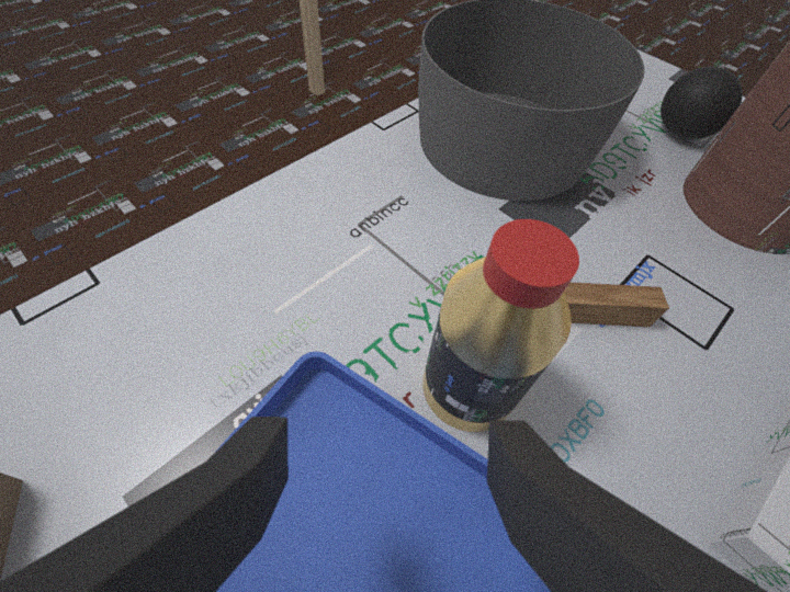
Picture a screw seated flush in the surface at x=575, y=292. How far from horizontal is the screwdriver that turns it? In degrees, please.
approx. 90°
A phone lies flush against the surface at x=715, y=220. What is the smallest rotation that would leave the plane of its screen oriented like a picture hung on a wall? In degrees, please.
approx. 1°
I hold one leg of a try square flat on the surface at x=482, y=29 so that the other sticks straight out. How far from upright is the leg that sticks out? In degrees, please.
approx. 88°
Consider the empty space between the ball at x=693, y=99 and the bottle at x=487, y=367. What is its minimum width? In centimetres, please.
approx. 27.3 cm
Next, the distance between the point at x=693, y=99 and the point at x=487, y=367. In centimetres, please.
approx. 32.9 cm
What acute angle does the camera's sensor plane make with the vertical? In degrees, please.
approx. 55°
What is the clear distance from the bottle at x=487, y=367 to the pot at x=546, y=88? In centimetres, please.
approx. 12.3 cm
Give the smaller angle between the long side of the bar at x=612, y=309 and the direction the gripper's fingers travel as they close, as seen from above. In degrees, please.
approx. 1°
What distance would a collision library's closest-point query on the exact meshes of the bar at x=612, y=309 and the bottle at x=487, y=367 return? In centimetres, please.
approx. 4.4 cm
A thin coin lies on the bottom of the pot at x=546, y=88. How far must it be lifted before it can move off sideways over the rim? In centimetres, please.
approx. 7.6 cm
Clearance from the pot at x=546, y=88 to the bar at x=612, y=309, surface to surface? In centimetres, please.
approx. 8.8 cm
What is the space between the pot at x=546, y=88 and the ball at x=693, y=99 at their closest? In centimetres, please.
approx. 6.4 cm
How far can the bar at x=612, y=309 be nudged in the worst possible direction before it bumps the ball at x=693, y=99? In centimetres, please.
approx. 18.5 cm
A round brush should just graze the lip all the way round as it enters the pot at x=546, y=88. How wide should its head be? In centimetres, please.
approx. 15.1 cm
